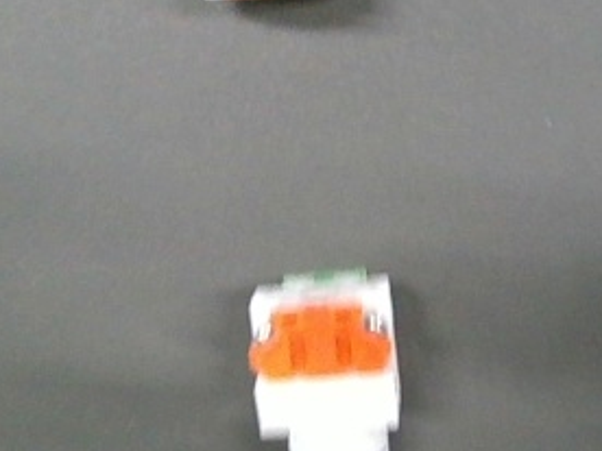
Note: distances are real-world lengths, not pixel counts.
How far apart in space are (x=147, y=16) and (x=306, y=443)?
0.396 ft

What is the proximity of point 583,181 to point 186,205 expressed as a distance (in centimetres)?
10.9

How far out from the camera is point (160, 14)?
0.743ft

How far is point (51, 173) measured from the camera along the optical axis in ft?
0.79

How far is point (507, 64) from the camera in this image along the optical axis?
21.9 centimetres

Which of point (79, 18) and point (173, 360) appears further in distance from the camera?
point (173, 360)

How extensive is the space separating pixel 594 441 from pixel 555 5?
12.4 cm

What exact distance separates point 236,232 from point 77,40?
67 millimetres

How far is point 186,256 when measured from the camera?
0.792ft

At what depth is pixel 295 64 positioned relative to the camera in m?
0.23

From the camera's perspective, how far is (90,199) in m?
0.24

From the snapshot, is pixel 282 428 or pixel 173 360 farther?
pixel 173 360

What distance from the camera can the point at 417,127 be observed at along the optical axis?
226 millimetres

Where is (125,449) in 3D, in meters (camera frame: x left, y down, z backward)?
(0.053, 0.068, -0.258)

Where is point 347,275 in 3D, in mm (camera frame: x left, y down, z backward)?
(-13, 14, -236)

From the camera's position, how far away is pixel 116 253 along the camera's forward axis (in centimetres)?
24.4

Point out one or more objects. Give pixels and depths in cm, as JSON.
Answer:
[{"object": "orange block", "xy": [326, 397], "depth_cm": 21.7}]
